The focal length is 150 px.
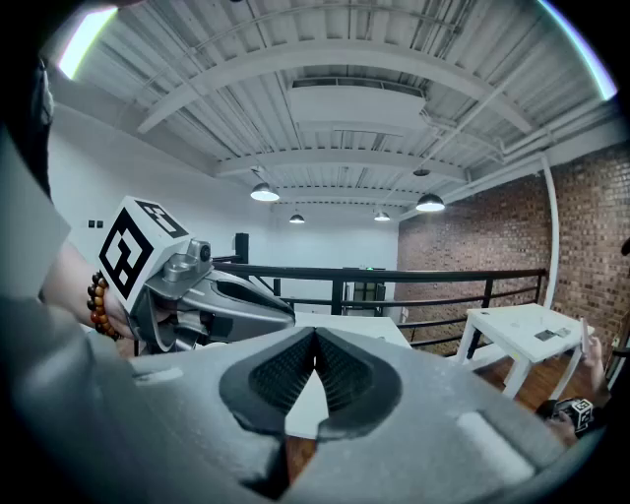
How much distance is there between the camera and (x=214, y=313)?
0.102 metres

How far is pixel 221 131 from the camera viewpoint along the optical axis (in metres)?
1.796

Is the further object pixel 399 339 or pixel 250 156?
pixel 250 156

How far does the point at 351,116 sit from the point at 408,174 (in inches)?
90.76

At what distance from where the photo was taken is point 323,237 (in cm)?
536.2

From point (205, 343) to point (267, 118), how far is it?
8.735 feet

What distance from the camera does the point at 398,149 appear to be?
2.243 meters

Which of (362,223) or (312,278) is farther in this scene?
(362,223)

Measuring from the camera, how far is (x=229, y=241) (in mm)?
3532

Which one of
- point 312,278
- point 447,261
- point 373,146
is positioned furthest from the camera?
point 447,261

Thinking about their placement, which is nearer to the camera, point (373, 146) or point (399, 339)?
point (399, 339)

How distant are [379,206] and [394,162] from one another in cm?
305.1

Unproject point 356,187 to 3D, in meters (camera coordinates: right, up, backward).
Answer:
(1.216, 1.925, -4.160)

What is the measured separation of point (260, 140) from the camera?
2192 millimetres

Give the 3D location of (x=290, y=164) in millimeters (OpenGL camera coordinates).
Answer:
(-483, 1666, -2591)

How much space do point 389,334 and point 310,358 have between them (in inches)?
25.28

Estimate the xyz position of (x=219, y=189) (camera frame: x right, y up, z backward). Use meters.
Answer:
(-2.298, 1.479, -3.010)

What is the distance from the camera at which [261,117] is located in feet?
5.436

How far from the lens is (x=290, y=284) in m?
5.032

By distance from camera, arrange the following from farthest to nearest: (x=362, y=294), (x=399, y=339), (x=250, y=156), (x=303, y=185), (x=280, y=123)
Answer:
(x=362, y=294) > (x=303, y=185) > (x=250, y=156) > (x=280, y=123) > (x=399, y=339)

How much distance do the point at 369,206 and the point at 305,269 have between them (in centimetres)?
505.3

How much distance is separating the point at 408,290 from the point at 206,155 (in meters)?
7.098

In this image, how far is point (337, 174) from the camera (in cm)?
343.7
